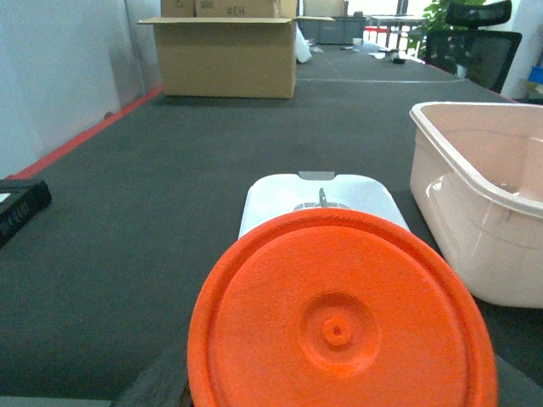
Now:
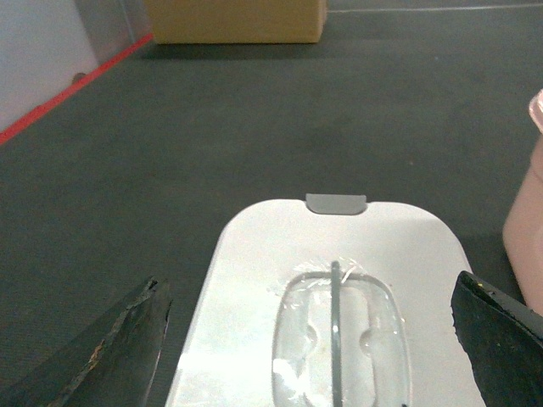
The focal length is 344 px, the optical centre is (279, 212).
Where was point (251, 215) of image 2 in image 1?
[266, 181]
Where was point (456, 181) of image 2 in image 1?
[387, 169]
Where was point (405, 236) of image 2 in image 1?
[358, 188]
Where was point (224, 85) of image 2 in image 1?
[227, 121]
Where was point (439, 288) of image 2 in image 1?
[377, 207]
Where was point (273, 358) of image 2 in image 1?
hidden
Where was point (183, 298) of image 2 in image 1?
[231, 219]
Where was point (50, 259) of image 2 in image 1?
[137, 205]
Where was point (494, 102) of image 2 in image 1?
[412, 133]
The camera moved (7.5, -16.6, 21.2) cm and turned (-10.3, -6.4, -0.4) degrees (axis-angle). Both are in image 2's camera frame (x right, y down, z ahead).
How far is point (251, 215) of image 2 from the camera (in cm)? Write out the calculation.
In image 1: (266, 181)
Lens distortion: small
Corrected for the turn = (266, 181) rotated by (10.3, 6.4, 0.4) degrees = (305, 117)
Disparity in y = 117 - 215 = -98 px
Pixels from centre = 117 - 212 = -95 px
Depth = (focal length * move down - pixels from centre * move ahead) / disparity = (344 * (-16.6) - (-95) * 21.2) / (-98) = (-5710.4 - (-2014)) / (-98) = -3696.4 / (-98) = 37.7 cm
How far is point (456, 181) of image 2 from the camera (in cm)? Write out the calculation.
In image 1: (387, 169)
Lens distortion: small
Corrected for the turn = (387, 169) rotated by (10.3, 6.4, 0.4) degrees = (437, 102)
Disparity in y = 102 - 181 = -79 px
Pixels from centre = 102 - 212 = -110 px
Depth = (focal length * move down - pixels from centre * move ahead) / disparity = (344 * (-16.6) - (-110) * 21.2) / (-79) = (-5710.4 - (-2332)) / (-79) = -3378.4 / (-79) = 42.8 cm
